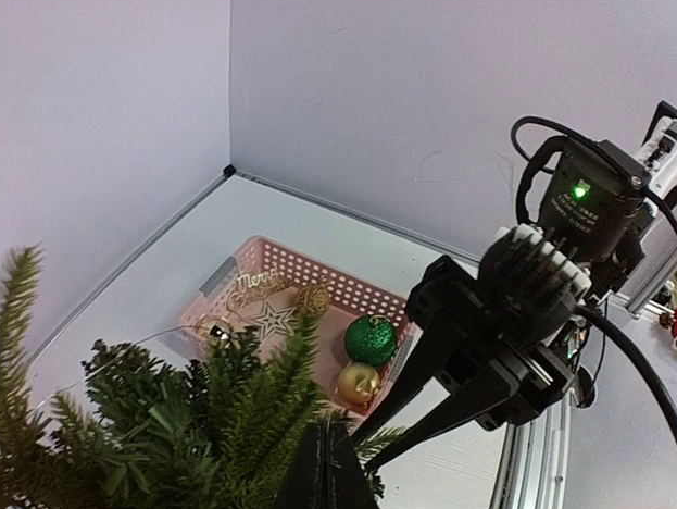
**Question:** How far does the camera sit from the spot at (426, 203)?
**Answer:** The depth is 758 millimetres.

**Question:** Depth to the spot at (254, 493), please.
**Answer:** I'd say 159 millimetres.

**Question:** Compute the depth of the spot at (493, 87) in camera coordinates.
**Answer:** 558 millimetres.

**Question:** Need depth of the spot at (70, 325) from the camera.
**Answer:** Depth: 499 millimetres.

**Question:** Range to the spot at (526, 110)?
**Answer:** The spot at (526, 110) sits about 560 millimetres away.

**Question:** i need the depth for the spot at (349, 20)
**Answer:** Estimated at 567 millimetres.

